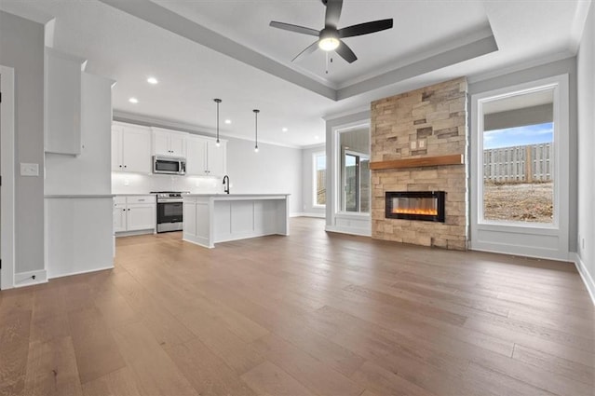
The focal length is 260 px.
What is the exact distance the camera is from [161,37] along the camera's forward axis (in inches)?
127

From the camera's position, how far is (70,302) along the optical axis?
2206mm

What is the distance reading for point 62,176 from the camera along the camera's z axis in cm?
310

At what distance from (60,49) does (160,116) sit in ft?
9.95

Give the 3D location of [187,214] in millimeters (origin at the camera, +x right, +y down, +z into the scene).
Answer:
(-2170, 333, 5180)

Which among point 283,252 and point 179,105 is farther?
point 179,105

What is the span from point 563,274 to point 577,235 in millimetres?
909

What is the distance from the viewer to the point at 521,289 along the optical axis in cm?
252

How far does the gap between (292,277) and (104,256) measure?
2.33m

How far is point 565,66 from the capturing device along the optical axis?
362cm

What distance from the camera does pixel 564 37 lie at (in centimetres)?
327

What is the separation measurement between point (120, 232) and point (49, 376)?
5.38 m

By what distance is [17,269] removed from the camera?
8.43 feet

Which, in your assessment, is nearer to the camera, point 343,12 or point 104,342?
point 104,342

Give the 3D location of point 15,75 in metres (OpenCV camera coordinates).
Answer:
(-2.75, -1.19, 2.55)

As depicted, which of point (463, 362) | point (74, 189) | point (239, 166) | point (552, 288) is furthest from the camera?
point (239, 166)

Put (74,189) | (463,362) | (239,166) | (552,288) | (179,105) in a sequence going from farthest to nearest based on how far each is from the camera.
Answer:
(239,166), (179,105), (74,189), (552,288), (463,362)

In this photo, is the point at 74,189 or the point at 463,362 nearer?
the point at 463,362

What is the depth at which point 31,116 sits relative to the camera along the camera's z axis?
263 centimetres

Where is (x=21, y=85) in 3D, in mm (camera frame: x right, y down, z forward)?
(-2729, -1115, 2596)

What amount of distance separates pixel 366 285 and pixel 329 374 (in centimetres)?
139

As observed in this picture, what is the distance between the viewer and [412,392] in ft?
3.91

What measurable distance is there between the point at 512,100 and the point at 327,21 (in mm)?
3371
